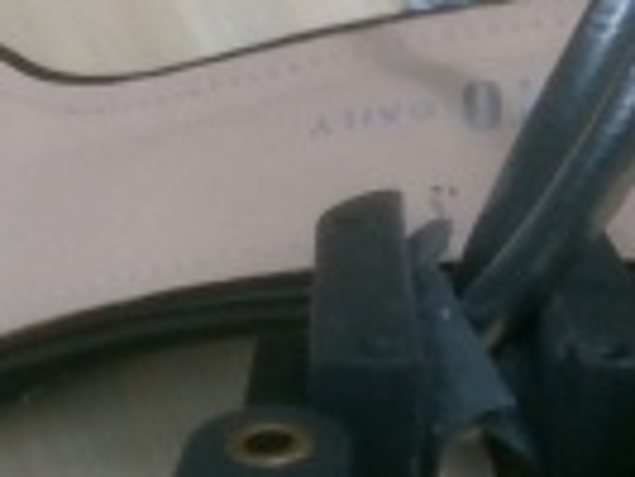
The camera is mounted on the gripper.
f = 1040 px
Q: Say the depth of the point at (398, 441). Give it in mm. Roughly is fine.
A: 76
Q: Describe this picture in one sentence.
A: A blurry close-up shows a shoe with a pinkish-tan insole and dark edging, with dark gripper parts and a shiny dark strap or tube in front of it.
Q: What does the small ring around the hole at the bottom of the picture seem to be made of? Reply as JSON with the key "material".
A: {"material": "metal"}
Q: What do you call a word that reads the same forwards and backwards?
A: A palindrome
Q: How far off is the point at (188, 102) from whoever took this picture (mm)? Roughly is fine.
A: 162
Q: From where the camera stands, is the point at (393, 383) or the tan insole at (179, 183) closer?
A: point at (393, 383)
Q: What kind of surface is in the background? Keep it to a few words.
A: A pale, plain surface
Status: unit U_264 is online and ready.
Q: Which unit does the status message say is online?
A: U_264
